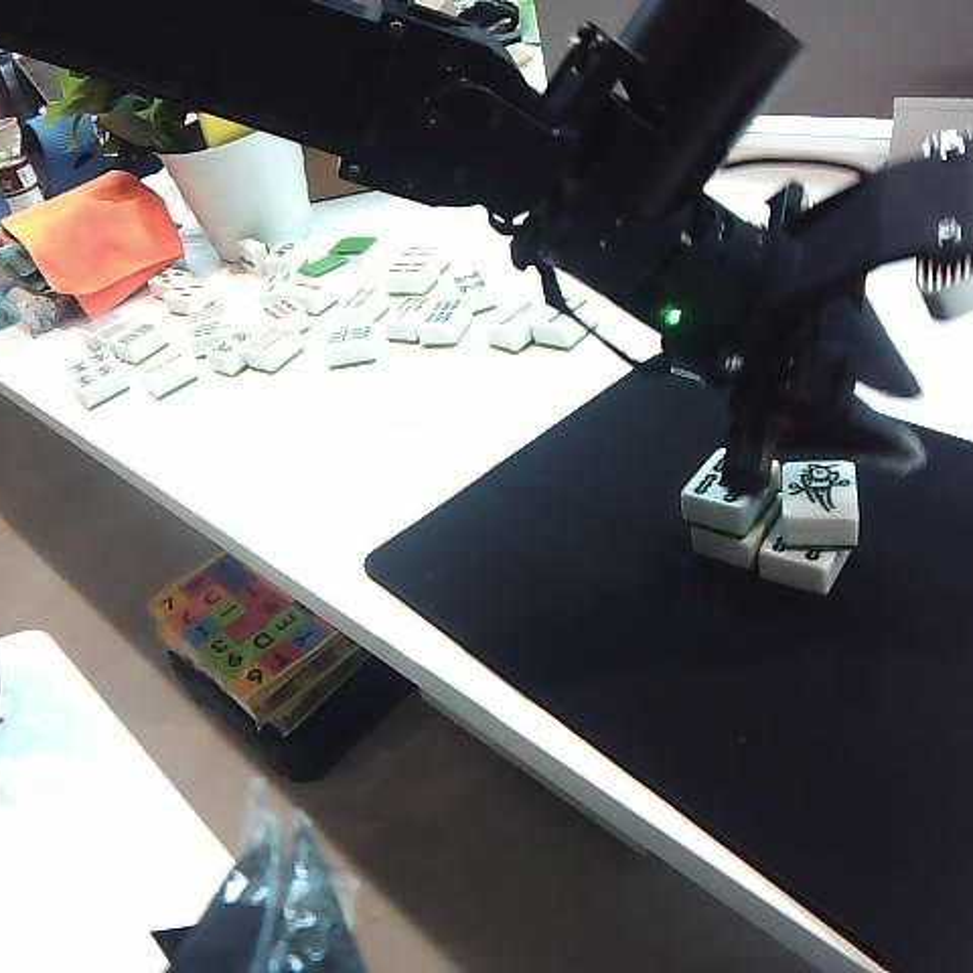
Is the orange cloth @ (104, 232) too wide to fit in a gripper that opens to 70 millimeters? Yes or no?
yes
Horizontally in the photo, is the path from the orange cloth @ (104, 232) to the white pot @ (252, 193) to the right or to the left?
right
